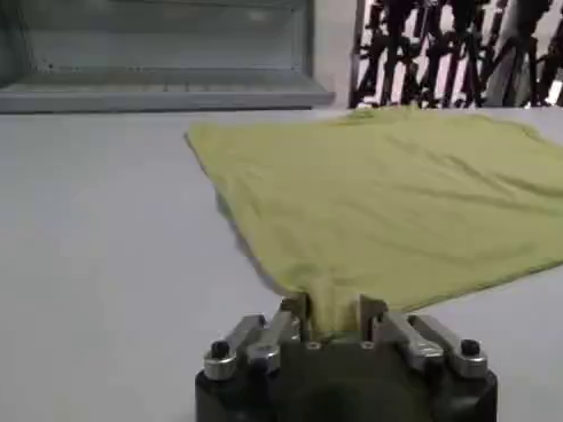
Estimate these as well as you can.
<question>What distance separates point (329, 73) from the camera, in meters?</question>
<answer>1.438</answer>
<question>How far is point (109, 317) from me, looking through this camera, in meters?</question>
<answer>0.222</answer>
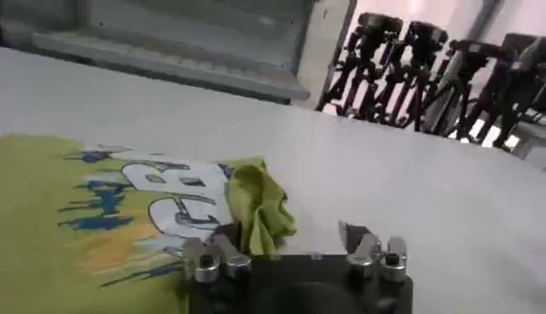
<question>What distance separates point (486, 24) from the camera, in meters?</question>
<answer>1.635</answer>
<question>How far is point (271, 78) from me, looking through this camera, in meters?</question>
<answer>1.120</answer>
